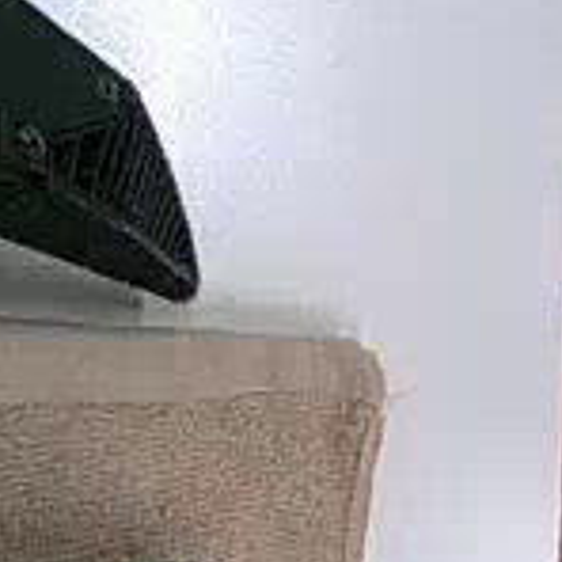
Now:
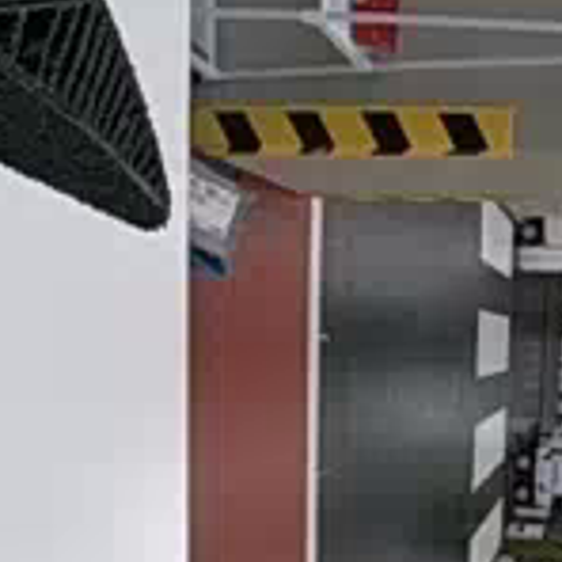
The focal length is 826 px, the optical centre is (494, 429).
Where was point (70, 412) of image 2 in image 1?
out of view
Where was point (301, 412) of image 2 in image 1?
out of view
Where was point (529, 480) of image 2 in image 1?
out of view
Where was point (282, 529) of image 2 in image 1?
out of view
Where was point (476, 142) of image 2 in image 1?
out of view
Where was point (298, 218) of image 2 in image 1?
out of view
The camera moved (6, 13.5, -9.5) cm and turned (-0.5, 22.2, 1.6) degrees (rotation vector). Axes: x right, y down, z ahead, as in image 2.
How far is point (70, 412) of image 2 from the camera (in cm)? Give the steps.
Match in image 1: out of view, so can't triangulate
Depth ≈ 38.1 cm
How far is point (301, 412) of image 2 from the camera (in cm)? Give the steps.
Match in image 1: out of view, so can't triangulate
Depth ≈ 298.2 cm
